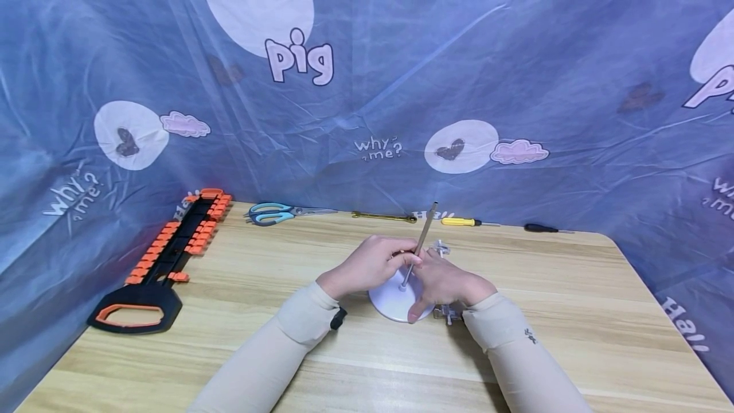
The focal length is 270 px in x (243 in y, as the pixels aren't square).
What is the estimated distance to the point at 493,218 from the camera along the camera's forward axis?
61.6cm

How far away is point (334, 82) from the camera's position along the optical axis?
407mm

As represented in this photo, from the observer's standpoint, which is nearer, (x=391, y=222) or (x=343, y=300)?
(x=343, y=300)

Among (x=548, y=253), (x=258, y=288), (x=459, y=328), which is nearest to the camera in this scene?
(x=459, y=328)

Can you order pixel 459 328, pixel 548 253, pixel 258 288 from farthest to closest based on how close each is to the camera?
pixel 548 253 > pixel 258 288 > pixel 459 328

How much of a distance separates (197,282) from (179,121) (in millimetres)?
336

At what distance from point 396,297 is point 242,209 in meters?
0.43

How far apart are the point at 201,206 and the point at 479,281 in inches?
23.36

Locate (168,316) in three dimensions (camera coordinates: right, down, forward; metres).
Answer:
(-0.319, 0.201, 0.439)

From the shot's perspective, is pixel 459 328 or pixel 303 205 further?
pixel 303 205

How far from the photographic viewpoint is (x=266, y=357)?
0.32 metres

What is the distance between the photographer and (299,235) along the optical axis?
60.6cm

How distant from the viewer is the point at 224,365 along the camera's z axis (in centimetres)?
32.9

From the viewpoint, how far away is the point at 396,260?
392 millimetres

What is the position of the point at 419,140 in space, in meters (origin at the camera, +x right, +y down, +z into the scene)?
(0.104, -0.130, 0.470)

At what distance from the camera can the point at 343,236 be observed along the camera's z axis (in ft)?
2.01

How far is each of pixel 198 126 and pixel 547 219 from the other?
75.3 cm

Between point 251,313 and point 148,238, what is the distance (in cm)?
27.1

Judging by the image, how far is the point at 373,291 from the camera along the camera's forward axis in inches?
19.61

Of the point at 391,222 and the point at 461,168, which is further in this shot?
the point at 391,222

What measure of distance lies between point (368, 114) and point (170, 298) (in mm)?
487

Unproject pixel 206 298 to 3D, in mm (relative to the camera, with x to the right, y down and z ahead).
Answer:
(-280, 184, 482)

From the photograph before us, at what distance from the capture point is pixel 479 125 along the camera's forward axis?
1.452 ft
